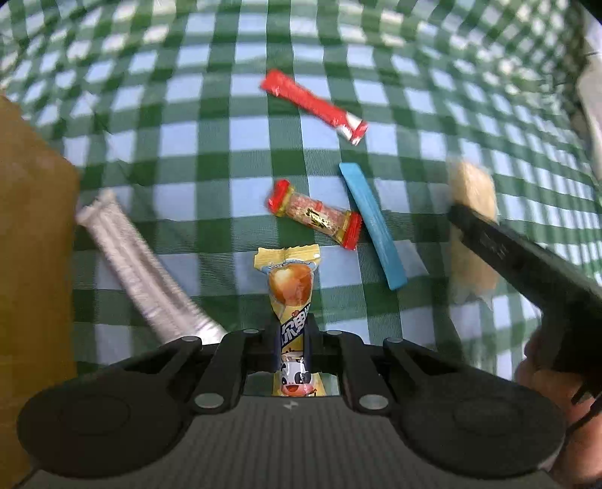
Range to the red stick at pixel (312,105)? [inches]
About 8.8in.
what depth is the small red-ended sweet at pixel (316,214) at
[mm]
I'd estimate 201mm.
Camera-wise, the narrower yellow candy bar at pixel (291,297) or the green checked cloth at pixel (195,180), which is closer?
Pretty sure it's the narrower yellow candy bar.
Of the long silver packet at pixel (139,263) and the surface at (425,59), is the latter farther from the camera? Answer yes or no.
yes
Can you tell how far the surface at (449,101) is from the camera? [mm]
Close to 260mm.
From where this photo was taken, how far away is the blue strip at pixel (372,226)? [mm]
Around 207mm.
